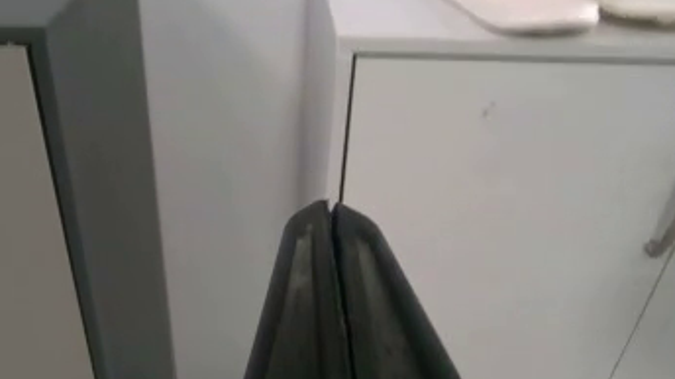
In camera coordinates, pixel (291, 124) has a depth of 760 millimeters.
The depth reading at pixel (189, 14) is 680 millimeters.
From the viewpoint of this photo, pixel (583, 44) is 421 millimeters away.
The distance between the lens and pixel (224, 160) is 776 millimeters.
